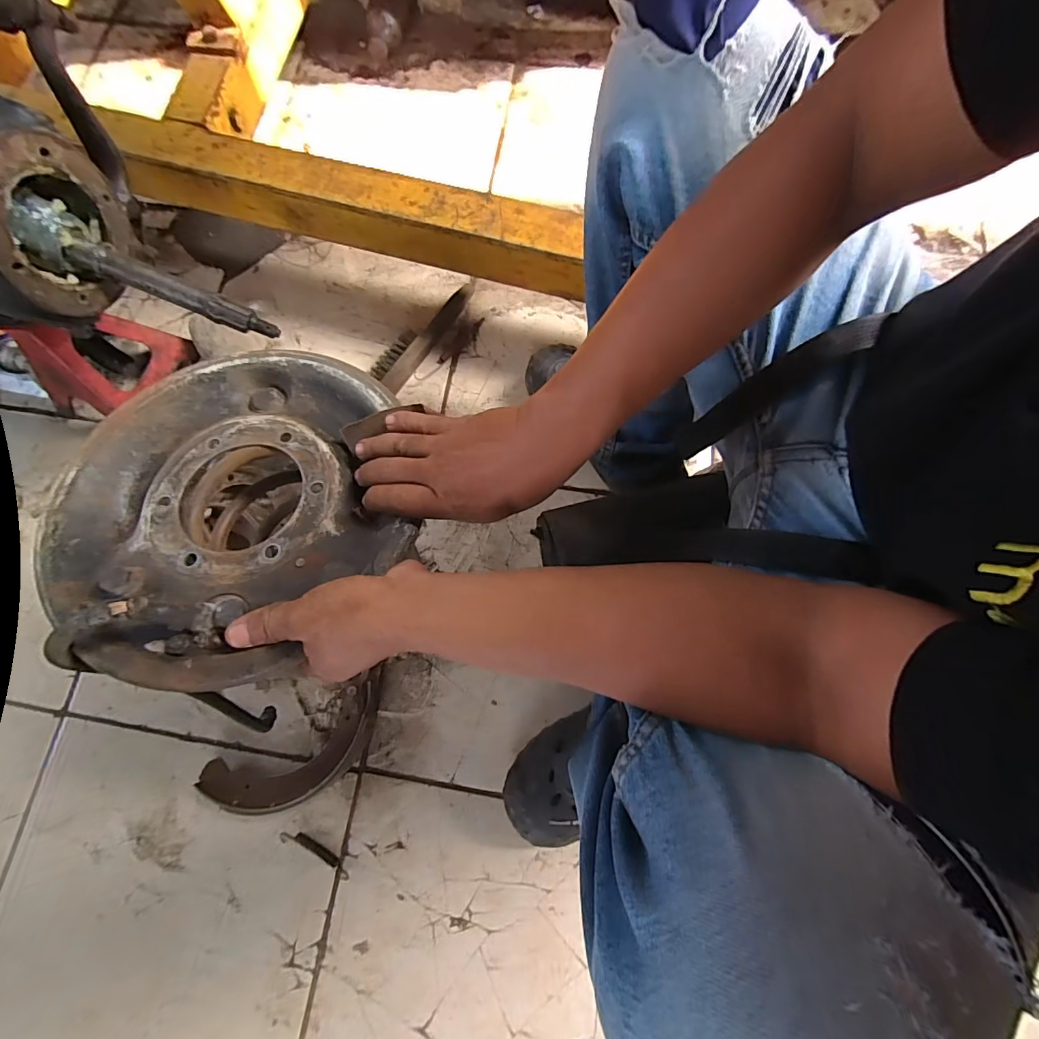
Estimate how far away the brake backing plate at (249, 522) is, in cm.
33.7
